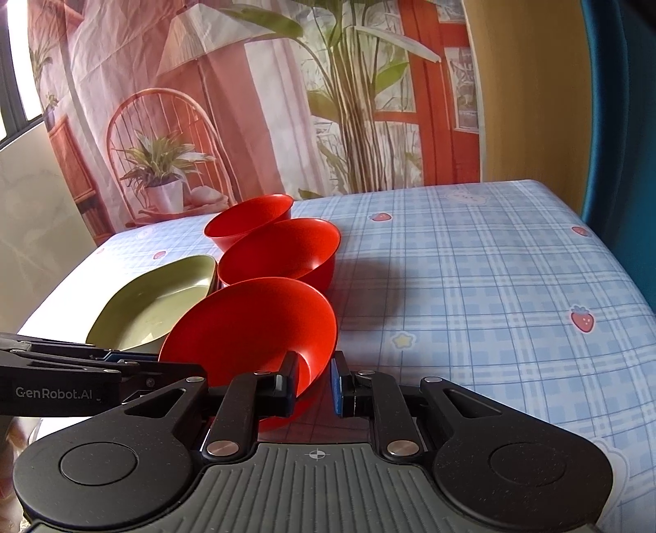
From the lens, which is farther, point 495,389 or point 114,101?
point 114,101

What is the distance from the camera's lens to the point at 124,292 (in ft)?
1.030

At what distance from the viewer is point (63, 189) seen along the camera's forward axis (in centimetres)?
88.2

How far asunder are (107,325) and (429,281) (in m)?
0.341

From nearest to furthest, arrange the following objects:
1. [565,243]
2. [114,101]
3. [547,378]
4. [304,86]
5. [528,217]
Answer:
1. [547,378]
2. [565,243]
3. [528,217]
4. [304,86]
5. [114,101]

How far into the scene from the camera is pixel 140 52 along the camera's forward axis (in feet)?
1.508

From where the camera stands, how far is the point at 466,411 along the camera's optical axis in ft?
0.234

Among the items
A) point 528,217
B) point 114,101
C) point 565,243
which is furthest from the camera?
point 114,101

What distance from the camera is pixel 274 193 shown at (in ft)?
2.095

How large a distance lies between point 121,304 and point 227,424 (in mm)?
317

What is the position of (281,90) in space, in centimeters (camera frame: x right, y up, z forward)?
(-5.9, 36.3, 48.1)

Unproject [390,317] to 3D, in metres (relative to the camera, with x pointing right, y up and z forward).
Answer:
(0.064, -0.026, 0.249)

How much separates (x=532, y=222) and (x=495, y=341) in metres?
0.210

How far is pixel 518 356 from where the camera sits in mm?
182

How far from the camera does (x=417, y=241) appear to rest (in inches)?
12.91

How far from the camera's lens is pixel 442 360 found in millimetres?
202

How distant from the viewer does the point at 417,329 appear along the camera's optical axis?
231 millimetres

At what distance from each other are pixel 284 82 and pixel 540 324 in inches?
21.41

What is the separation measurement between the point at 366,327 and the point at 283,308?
0.078 metres

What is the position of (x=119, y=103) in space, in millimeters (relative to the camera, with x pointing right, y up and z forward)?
(-492, 466, 559)

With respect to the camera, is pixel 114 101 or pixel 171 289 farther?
pixel 114 101

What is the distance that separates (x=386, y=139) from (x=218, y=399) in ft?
1.713

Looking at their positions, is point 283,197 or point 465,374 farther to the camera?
point 283,197
